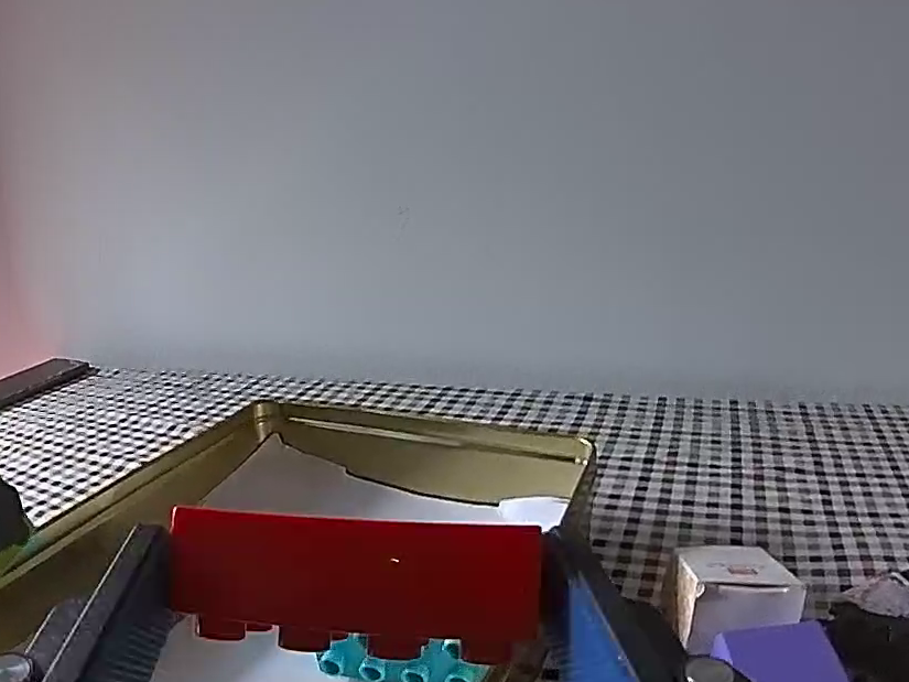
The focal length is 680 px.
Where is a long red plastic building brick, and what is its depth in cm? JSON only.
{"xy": [354, 577], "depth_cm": 10.2}
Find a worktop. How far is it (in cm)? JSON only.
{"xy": [897, 484], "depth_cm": 29.4}
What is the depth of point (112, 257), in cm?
67.5
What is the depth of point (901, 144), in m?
0.34
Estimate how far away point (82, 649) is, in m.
0.08
